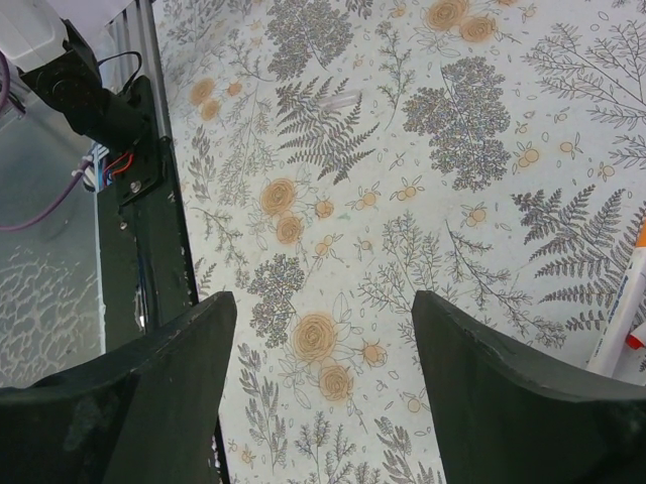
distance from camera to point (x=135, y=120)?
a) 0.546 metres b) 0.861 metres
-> a
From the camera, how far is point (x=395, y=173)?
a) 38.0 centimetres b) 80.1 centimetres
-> a
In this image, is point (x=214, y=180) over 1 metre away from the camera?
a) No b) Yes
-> a
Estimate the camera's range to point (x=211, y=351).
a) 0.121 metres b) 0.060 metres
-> a
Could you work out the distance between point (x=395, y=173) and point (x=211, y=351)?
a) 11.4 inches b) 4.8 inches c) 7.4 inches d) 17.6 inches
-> a
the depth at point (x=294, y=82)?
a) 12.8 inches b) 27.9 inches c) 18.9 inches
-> c
